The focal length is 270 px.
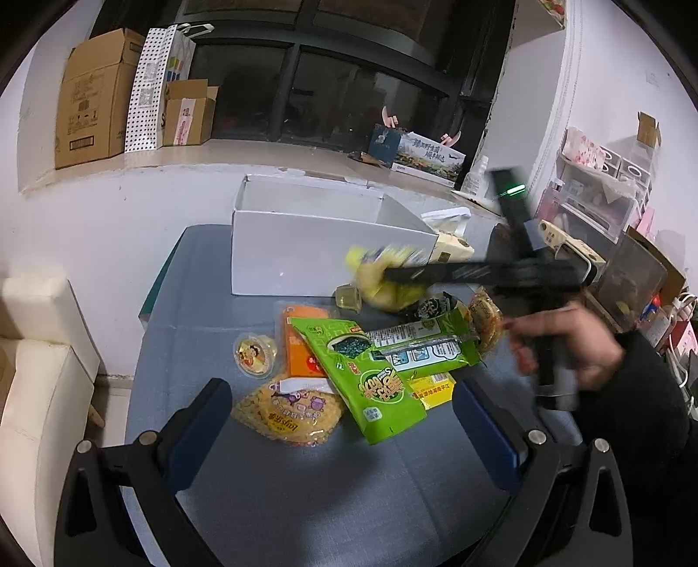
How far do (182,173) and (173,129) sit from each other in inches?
13.87

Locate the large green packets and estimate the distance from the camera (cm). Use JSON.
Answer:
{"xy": [370, 374], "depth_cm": 23.7}

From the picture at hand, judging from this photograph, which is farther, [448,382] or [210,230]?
[210,230]

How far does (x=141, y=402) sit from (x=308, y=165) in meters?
0.559

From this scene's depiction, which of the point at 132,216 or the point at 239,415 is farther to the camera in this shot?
the point at 132,216

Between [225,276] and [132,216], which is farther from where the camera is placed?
[132,216]

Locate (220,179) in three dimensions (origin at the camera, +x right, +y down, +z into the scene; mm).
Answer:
(-240, -239, 442)

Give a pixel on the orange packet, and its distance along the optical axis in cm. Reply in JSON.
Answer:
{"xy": [302, 345], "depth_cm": 26.9}

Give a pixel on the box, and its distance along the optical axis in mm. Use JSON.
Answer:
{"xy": [306, 249], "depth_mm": 328}

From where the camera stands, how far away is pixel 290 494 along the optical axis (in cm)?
17.0

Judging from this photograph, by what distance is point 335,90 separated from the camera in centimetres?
80.9

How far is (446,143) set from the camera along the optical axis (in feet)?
2.830

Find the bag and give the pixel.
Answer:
(372, 286)

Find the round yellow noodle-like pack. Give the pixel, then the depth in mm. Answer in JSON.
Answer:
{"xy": [288, 413], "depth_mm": 212}

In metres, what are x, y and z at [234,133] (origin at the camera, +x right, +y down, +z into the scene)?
(-0.420, -0.643, 0.811)

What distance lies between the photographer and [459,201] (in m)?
0.704

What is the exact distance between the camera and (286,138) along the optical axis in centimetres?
89.6

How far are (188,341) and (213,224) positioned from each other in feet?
1.062

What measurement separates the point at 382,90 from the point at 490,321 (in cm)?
104.8

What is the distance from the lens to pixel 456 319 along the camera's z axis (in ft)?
0.942

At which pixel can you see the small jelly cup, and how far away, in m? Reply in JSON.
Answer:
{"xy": [254, 353], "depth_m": 0.251}

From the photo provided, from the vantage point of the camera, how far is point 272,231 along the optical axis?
300 millimetres

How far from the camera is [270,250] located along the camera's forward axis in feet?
1.032
